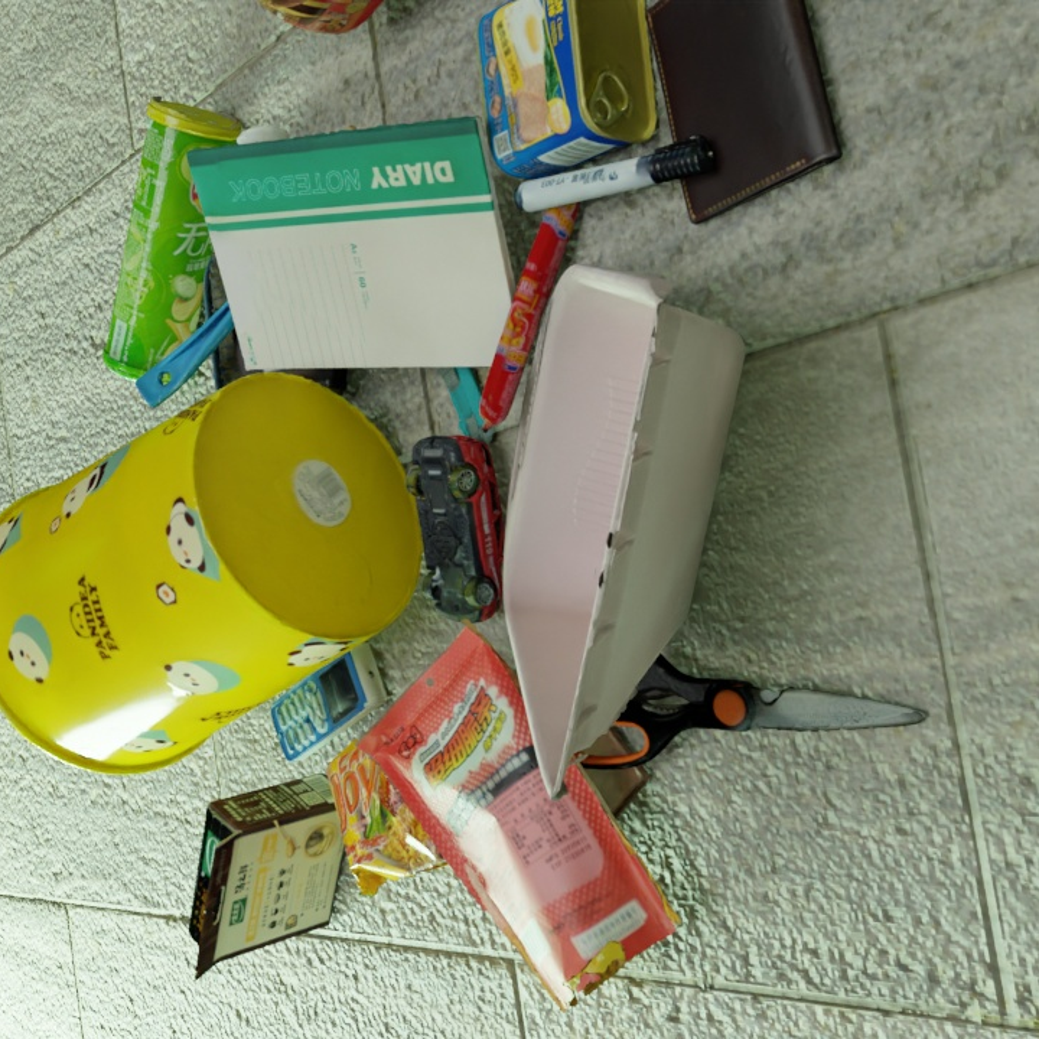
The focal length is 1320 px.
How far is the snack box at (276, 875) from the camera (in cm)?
95.2
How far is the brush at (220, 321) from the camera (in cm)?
89.9
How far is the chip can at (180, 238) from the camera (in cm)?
104.7
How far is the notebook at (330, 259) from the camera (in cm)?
81.8
